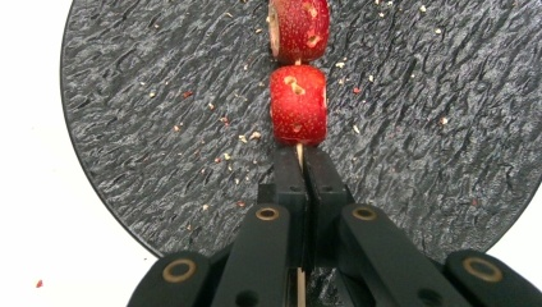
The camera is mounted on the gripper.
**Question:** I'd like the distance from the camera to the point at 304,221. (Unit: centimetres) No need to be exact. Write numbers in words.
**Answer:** Eight centimetres

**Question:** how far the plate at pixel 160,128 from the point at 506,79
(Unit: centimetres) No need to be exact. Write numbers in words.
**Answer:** Fifteen centimetres

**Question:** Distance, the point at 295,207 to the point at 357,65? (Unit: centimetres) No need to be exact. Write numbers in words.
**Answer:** Eight centimetres

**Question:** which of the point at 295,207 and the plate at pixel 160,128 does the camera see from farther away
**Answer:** The plate at pixel 160,128

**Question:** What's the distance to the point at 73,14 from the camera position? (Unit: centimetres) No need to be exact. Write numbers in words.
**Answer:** Twelve centimetres

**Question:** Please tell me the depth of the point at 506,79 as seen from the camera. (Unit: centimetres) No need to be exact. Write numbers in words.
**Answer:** Twelve centimetres

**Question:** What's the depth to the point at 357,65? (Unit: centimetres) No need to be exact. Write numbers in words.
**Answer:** Thirteen centimetres

